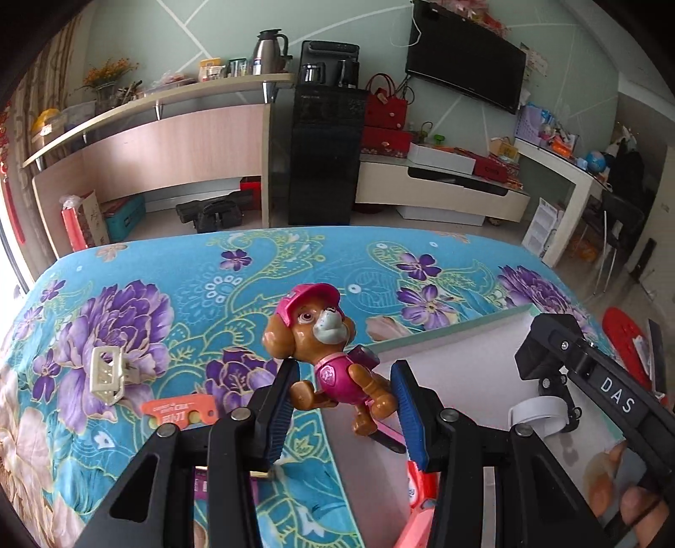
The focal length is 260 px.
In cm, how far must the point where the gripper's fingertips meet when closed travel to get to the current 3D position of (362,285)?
18.7

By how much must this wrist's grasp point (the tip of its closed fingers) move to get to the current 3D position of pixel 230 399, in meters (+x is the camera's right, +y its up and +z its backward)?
(-0.094, -0.052, -0.062)

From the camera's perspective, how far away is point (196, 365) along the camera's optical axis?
0.206 metres

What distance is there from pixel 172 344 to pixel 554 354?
318mm

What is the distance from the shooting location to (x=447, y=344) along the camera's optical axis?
25.0cm

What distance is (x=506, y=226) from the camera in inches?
67.47

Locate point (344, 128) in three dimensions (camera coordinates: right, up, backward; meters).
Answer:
(0.010, 0.752, -0.978)

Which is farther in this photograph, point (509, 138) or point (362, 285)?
point (509, 138)

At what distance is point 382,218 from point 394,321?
1.264m

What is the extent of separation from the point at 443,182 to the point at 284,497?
150.1cm

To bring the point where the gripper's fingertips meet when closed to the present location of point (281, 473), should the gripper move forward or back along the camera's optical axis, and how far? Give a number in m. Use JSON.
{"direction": "forward", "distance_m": 0.023}

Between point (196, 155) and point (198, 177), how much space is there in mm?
127

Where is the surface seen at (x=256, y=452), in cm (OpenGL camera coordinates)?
(-2.5, -4.5, -6.3)

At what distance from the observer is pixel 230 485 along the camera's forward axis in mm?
45

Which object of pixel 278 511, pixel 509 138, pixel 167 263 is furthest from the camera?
pixel 509 138

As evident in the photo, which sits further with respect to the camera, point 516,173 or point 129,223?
point 516,173

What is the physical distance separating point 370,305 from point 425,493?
0.662 ft

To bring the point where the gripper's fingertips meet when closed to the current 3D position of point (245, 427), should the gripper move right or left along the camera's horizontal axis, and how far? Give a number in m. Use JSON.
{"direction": "left", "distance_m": 0.030}

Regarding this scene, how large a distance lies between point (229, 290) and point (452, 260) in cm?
31.7

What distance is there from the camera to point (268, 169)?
0.820 meters

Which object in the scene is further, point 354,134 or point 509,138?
point 509,138

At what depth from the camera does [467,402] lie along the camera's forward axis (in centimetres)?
20.5

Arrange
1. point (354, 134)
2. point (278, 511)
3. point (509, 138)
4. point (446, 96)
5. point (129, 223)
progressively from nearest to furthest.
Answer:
point (278, 511) < point (354, 134) < point (129, 223) < point (446, 96) < point (509, 138)

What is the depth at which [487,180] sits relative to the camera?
1352 mm

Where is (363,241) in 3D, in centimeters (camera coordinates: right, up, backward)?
(3.0, 8.2, -37.4)

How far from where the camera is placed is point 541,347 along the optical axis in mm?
139

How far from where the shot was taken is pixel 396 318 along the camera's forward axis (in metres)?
0.278
